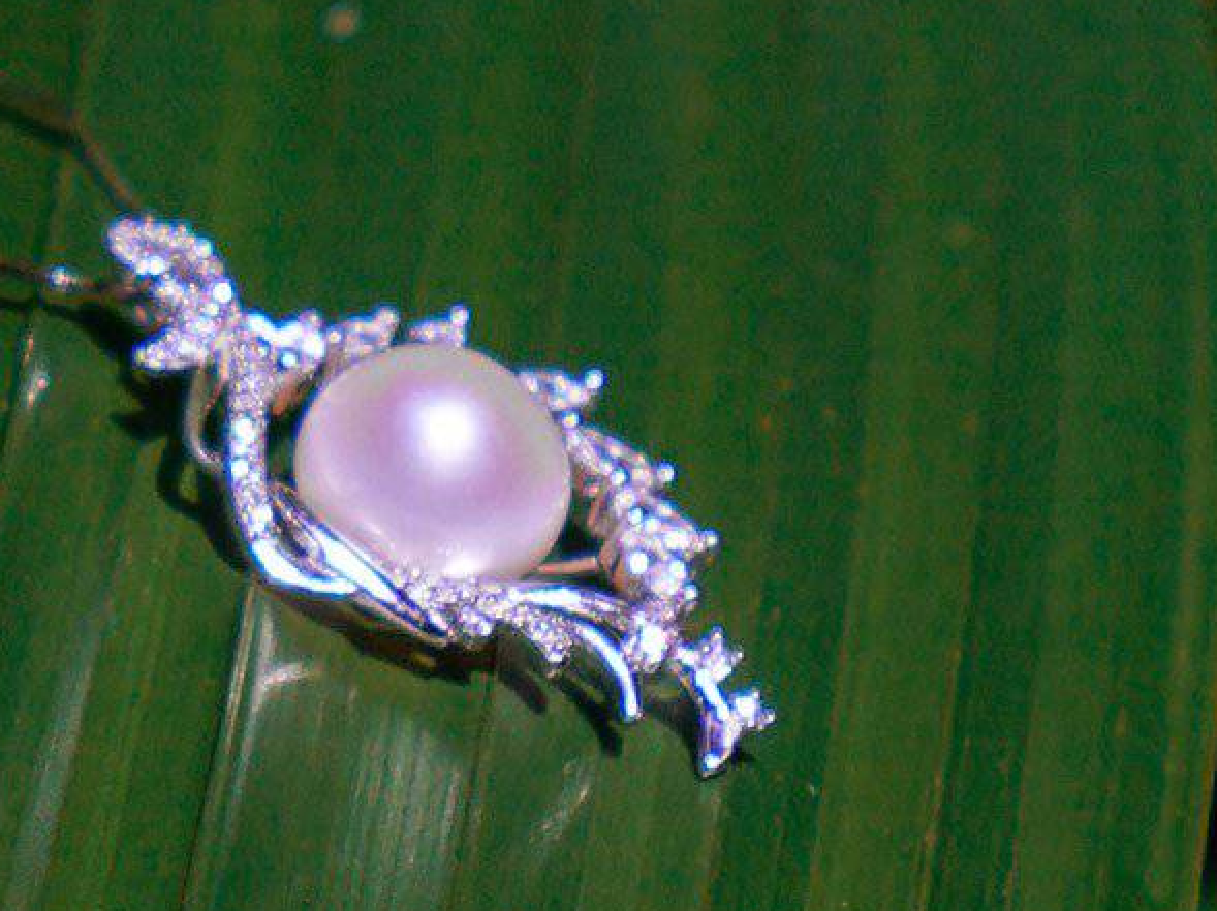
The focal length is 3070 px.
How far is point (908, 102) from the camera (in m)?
0.115
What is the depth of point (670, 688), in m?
0.100
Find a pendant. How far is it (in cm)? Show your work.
Location: (434, 486)
Opposite edges: (110, 248), (769, 713)
Apparent span = √((769 − 110)² + (713 − 248)²) = 807 px
Actual span ≈ 2.7 cm
Distance = focal length × actual span ÷ apparent span = 3070 × 2.7 ÷ 807 = 10.3 cm
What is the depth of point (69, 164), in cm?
10.6
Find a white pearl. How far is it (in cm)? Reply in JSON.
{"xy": [437, 461], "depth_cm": 10.0}
